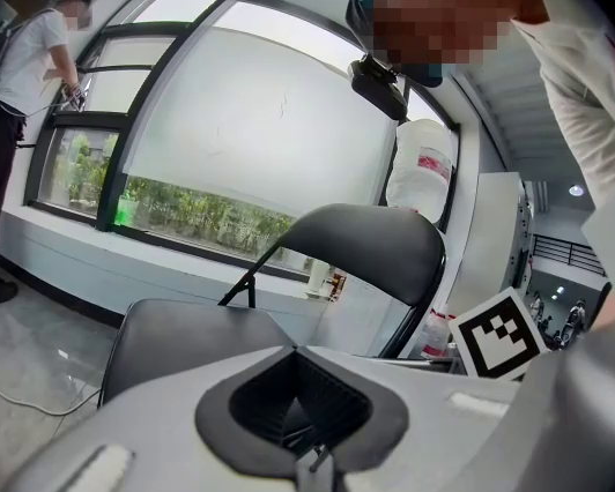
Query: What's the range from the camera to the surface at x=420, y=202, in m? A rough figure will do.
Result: That's 0.60 m.
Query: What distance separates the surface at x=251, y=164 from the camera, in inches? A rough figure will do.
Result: It's roughly 37 in from the lens.
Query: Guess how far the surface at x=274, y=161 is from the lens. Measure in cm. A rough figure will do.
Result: Depth: 99 cm.
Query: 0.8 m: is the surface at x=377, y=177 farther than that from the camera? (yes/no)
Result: yes
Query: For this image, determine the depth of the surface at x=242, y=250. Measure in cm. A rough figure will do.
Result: Approximately 103 cm.
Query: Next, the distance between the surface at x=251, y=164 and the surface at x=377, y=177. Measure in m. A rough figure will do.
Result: I get 0.89 m.
